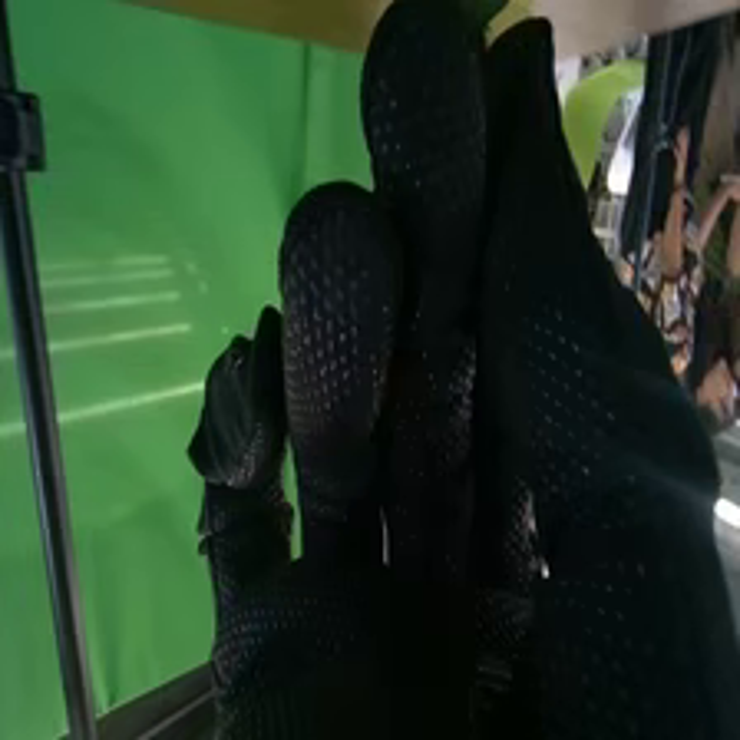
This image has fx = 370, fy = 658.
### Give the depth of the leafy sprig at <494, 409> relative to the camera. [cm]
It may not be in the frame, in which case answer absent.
absent

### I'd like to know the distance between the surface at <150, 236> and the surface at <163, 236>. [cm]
Approximately 3.2 centimetres.

